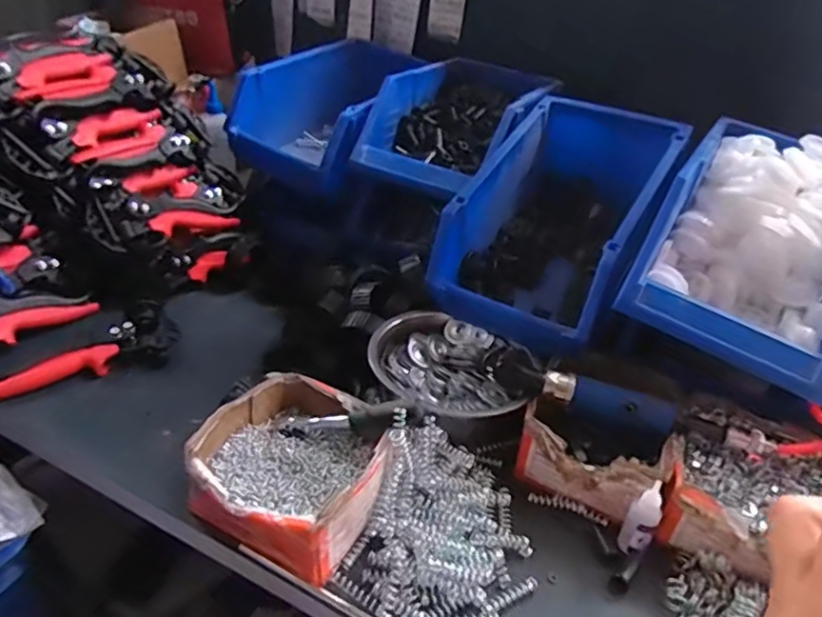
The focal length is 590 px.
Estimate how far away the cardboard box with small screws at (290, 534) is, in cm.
53.2
